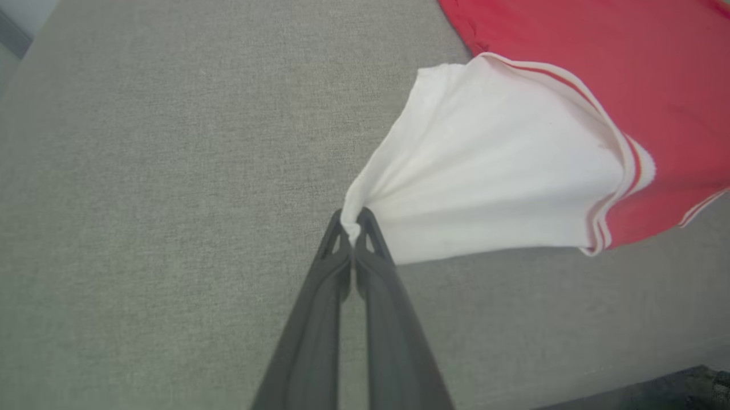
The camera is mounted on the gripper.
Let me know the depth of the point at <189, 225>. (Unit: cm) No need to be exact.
~17 cm
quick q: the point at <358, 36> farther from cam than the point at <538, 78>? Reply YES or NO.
YES
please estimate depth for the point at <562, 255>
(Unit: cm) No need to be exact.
~18 cm
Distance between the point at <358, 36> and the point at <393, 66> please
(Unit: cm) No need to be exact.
~5 cm
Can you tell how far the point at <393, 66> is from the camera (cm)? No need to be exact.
~22 cm
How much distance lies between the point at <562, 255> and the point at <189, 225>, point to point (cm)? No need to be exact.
~24 cm
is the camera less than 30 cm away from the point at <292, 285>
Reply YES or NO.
YES
